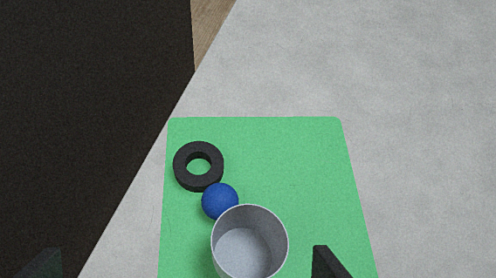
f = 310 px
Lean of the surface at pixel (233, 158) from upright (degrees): 90
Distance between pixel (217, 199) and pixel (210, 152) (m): 0.07
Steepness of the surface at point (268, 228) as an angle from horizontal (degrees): 88
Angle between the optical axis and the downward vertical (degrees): 32
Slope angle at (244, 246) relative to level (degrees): 0
